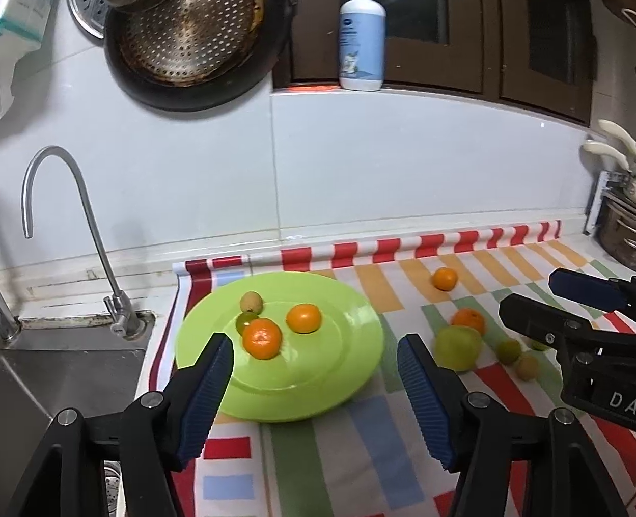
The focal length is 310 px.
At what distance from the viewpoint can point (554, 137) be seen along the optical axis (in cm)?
44.0

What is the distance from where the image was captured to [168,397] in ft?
0.25

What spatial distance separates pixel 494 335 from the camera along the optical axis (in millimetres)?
325

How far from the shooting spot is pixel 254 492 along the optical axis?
0.19m

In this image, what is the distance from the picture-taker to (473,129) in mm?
411

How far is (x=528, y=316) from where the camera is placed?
124 millimetres

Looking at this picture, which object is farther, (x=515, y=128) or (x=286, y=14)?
(x=515, y=128)

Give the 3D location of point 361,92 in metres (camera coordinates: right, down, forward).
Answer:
(0.057, -0.215, 0.365)

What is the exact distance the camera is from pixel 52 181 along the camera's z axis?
32.2cm

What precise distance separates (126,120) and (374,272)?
40.1 cm

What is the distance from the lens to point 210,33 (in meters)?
0.25

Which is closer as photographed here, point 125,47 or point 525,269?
point 125,47

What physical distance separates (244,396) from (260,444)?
0.05 meters

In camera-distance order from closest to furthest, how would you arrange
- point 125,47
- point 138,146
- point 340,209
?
point 125,47 → point 138,146 → point 340,209

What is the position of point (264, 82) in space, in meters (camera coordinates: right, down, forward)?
(-0.064, -0.213, 0.334)

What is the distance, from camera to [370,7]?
30.4 centimetres

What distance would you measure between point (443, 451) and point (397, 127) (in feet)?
1.34

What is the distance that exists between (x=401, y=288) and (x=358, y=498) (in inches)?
11.13

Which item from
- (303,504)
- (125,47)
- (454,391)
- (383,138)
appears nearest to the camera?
(454,391)

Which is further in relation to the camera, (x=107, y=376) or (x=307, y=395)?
(x=107, y=376)

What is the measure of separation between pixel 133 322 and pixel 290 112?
0.34 m

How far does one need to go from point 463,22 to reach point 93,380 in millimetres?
766

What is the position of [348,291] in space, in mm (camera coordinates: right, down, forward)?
(37, 40, 380)
